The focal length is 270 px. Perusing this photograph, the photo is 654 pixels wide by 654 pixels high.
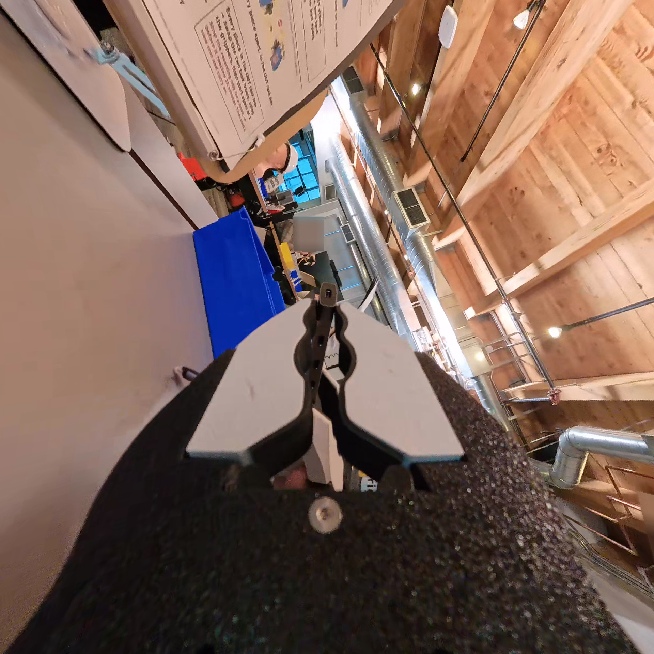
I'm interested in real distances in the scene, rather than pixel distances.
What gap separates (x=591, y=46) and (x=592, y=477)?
4197 millimetres

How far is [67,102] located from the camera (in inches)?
10.21

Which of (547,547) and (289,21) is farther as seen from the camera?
(289,21)

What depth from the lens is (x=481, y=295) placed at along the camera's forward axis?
168.49 inches

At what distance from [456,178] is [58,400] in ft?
15.90

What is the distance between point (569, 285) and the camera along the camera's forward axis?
9.383 feet

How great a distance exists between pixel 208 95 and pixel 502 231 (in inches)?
159.69

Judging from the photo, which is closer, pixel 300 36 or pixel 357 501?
pixel 357 501

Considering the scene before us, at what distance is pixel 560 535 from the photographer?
51 millimetres

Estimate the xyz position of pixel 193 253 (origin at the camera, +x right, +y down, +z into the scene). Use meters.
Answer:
(-0.225, -0.124, 0.464)

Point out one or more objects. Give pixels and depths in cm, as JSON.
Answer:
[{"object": "hub", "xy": [327, 295], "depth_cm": 14.1}, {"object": "blue bin", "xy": [237, 283], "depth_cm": 43.2}]

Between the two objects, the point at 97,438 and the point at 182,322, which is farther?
the point at 182,322

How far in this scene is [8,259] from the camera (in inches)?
6.24

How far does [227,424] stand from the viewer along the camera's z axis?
6.9 cm

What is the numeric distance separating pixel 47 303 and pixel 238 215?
13.94 inches

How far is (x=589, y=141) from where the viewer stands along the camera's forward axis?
225.0 centimetres

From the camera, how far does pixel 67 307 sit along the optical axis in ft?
0.61

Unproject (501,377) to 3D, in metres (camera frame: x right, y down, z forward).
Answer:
(2.662, 0.777, 4.185)
